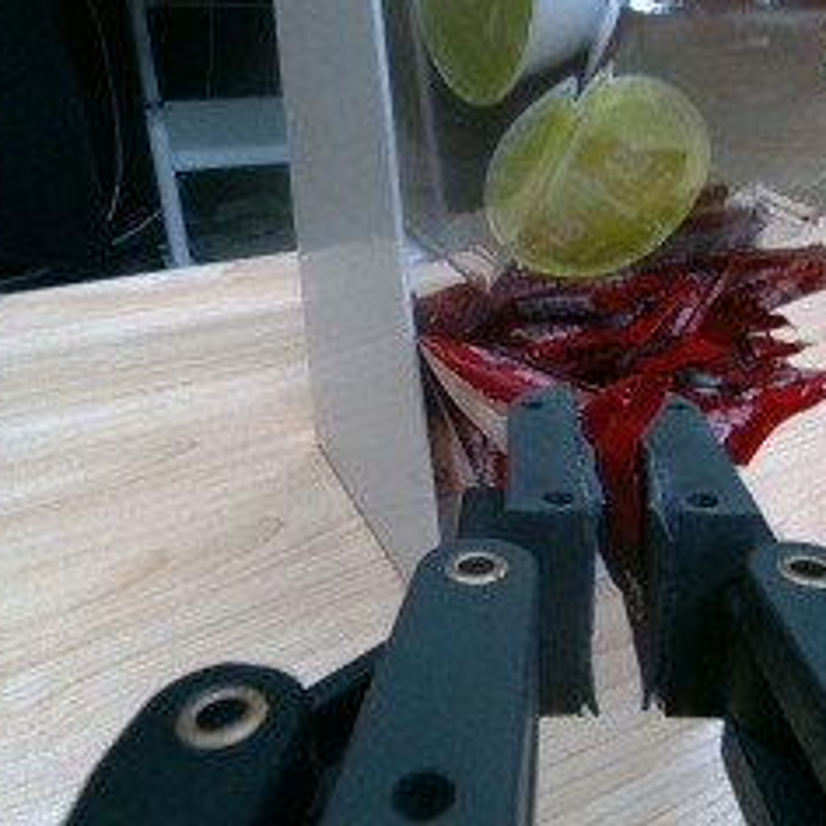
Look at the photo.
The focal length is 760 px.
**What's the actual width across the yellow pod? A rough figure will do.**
~53 mm

